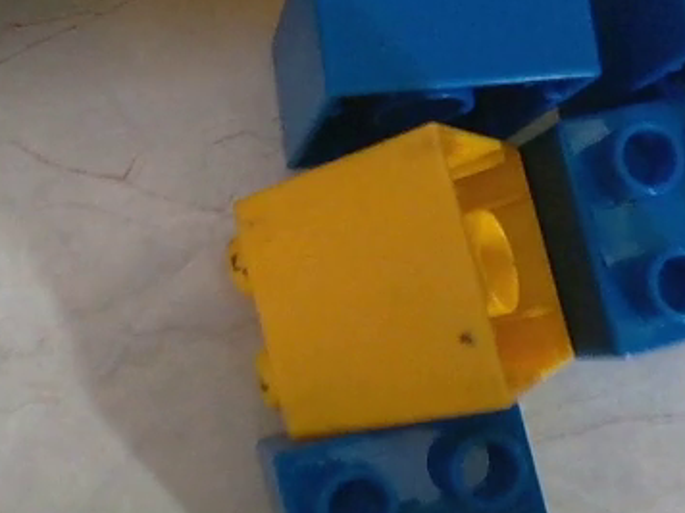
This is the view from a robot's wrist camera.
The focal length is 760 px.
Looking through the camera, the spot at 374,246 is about 86 millimeters away.
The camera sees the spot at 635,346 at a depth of 98 millimeters.
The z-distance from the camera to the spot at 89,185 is 105 millimeters.
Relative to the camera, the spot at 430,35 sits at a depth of 85 millimeters.
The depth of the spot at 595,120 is 100 millimeters.
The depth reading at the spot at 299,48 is 94 millimeters.
